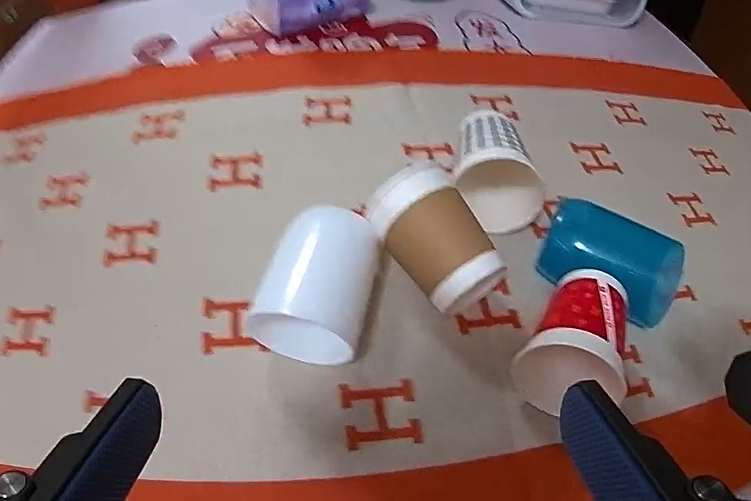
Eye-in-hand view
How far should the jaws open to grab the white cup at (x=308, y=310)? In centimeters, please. 6.6
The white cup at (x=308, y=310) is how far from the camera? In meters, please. 0.265
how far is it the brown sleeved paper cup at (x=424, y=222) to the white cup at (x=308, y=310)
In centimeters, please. 9.2
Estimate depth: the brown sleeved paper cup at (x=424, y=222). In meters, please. 0.296
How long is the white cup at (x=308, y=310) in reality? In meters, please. 0.102
